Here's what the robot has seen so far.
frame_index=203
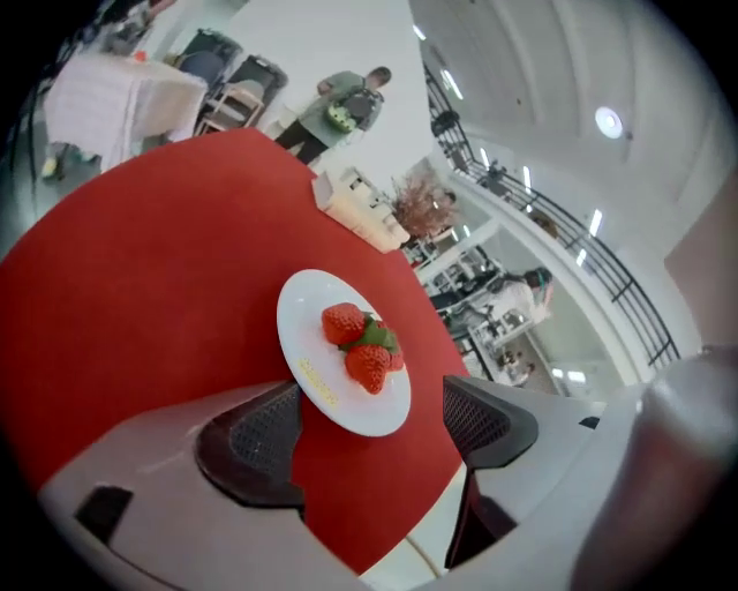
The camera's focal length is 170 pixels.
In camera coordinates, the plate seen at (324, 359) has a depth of 12.1 centimeters.
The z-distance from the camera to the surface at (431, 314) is 47.4 centimeters.
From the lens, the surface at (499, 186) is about 346.5 centimeters away.
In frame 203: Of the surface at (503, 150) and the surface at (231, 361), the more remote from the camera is the surface at (503, 150).
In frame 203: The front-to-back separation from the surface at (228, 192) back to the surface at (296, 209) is 9.4 centimeters.
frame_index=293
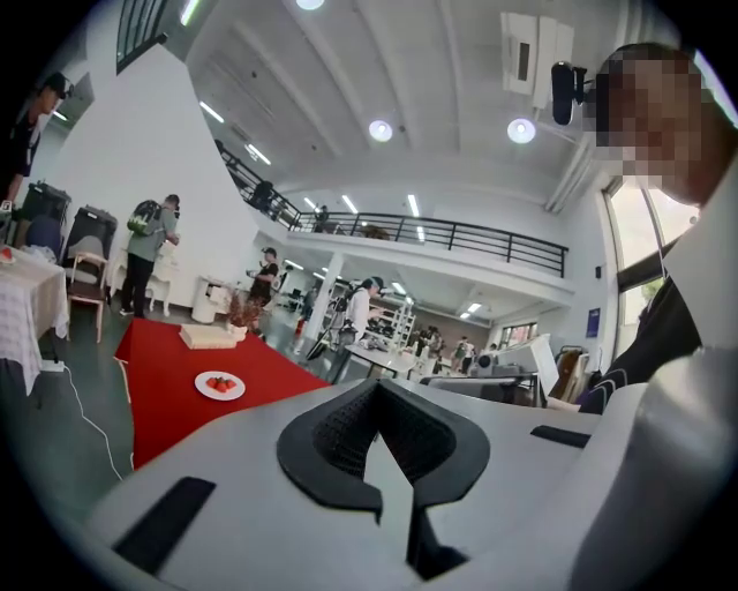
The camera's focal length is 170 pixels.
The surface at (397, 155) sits 400.3 centimeters from the camera.
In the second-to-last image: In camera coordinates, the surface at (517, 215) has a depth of 266.4 centimeters.
